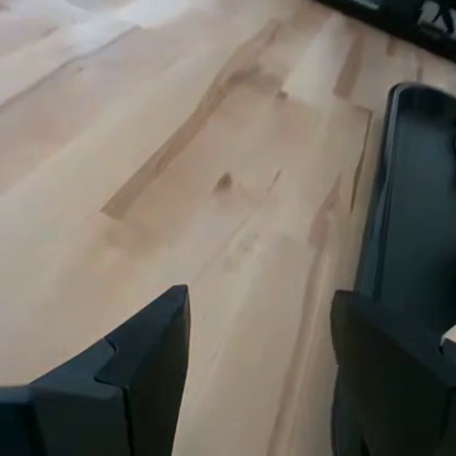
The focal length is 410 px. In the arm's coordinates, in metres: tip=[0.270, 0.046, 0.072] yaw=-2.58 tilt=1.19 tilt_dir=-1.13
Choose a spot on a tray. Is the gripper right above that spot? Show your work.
Tray: pixel (424, 208)
Where the gripper would land: (194, 418)
Gap right in the picture: about 0.163 m
Gap up in the picture: about 0.167 m
Picture right, in the arm's axes = (cos(yaw), sin(yaw)) = (cos(-2.58), sin(-2.58)) = (-0.846, -0.533)
Picture up, in the arm's axes = (-sin(yaw), cos(yaw)) = (0.533, -0.846)
Move = gap right * picture right + gap up * picture up = 0.163 * (-0.846, -0.533) + 0.167 * (0.533, -0.846) = (-0.049, -0.228) m
New position = tip + move = (0.270, 0.046) + (-0.049, -0.228) = (0.221, -0.182) m
Length of the move = sqrt((-0.049)^2 + (-0.228)^2) = 0.233 m
Lined up (within 0.02 m)? 0.233 >= 0.02, so no
